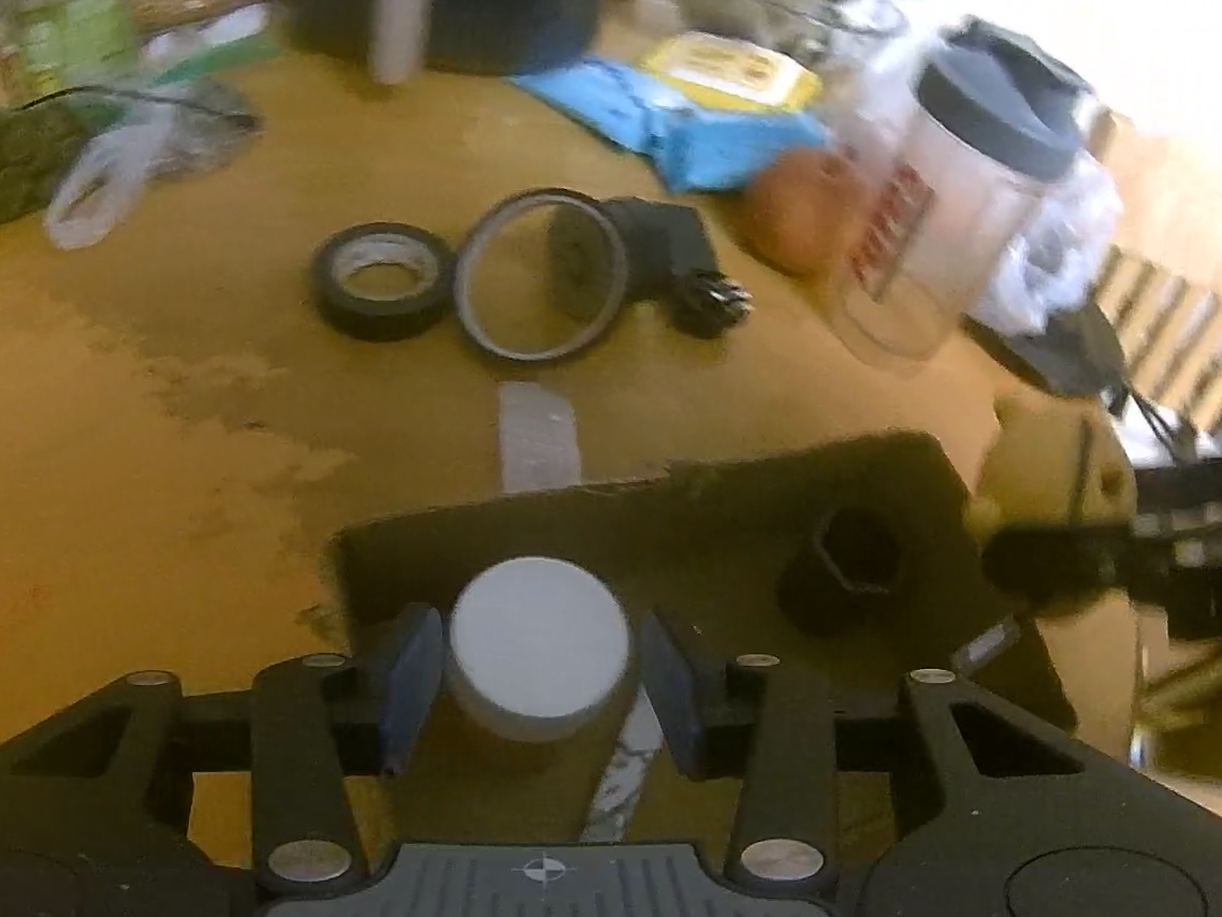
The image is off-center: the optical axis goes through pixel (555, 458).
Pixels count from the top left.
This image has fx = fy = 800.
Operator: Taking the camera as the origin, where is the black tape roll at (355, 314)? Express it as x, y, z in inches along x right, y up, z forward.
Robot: [-3.5, 2.4, 14.5]
